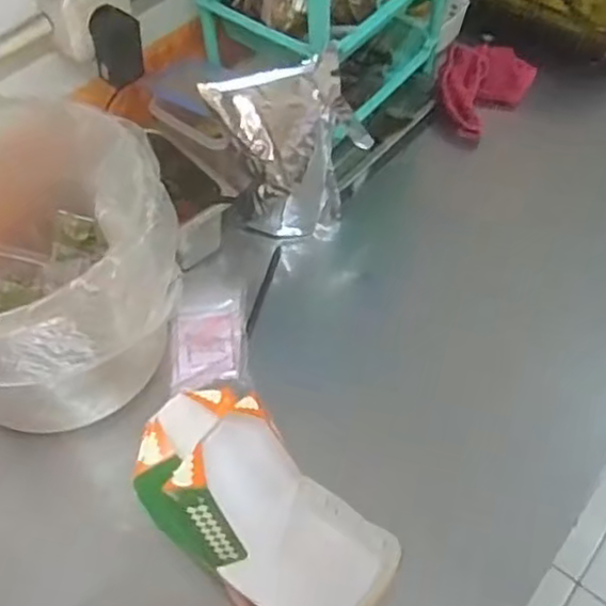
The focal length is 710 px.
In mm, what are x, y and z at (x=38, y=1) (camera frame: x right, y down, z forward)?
(-267, -307, 725)

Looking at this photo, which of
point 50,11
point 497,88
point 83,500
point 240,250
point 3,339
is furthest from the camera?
point 497,88

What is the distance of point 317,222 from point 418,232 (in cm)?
17.8

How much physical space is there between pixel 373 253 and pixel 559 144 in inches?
11.86

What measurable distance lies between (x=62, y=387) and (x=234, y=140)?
0.335m

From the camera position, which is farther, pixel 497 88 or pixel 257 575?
pixel 497 88

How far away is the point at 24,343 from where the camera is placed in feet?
1.876

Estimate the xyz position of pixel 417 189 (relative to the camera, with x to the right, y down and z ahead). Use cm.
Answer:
(16.7, -16.6, 102.1)

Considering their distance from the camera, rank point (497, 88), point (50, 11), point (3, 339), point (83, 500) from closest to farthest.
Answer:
point (3, 339) < point (50, 11) < point (83, 500) < point (497, 88)

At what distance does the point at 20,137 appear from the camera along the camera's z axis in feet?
2.530

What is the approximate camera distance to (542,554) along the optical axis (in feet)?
2.312

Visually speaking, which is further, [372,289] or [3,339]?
[372,289]

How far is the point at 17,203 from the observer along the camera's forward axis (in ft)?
2.685

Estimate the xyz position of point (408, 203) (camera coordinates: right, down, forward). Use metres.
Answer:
(0.153, -0.146, 1.023)

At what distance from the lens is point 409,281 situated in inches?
38.85

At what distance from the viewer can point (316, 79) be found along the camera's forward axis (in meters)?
0.776

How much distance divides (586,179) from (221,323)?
519 millimetres

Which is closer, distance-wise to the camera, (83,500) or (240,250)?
(83,500)

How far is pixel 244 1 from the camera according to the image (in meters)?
0.809

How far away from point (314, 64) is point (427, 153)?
0.313 m

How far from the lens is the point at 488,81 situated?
1.026 meters

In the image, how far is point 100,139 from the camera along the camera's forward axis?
0.663 meters

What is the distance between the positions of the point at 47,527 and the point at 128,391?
20.9 cm
